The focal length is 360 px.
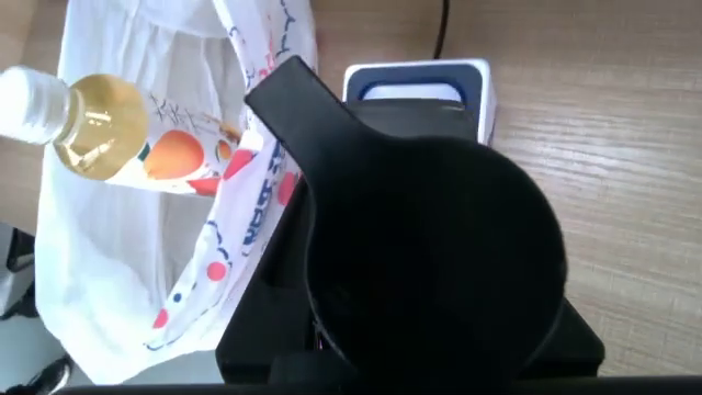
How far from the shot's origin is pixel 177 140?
0.832 feet

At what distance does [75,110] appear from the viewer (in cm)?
20.9

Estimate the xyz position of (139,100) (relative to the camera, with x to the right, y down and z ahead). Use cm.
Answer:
(-14.1, -6.5, 23.9)

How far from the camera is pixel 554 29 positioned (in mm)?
246

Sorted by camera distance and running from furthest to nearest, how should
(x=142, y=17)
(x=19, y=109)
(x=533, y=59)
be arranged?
(x=142, y=17) → (x=533, y=59) → (x=19, y=109)

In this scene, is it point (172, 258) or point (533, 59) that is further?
point (172, 258)

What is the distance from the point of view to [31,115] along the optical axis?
190 mm

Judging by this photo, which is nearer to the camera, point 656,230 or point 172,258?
point 656,230

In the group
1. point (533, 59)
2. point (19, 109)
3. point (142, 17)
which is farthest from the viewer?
point (142, 17)

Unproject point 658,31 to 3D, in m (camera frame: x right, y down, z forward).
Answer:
(0.193, -0.103, 0.221)

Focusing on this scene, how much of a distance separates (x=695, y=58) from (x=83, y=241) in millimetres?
457

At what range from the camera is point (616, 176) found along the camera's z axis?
0.706 ft

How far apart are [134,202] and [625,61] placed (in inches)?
16.12

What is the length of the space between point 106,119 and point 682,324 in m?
0.350

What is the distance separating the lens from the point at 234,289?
27.1 cm

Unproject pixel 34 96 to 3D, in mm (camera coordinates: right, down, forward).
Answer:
(-171, -55, 193)

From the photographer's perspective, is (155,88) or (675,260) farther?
(155,88)

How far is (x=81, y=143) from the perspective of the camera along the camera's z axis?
209 mm

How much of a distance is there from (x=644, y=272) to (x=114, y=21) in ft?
1.411

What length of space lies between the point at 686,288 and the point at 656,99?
0.364ft

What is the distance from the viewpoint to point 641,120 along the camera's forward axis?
0.216 meters

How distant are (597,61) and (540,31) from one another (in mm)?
44

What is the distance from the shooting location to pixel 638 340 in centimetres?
19.7
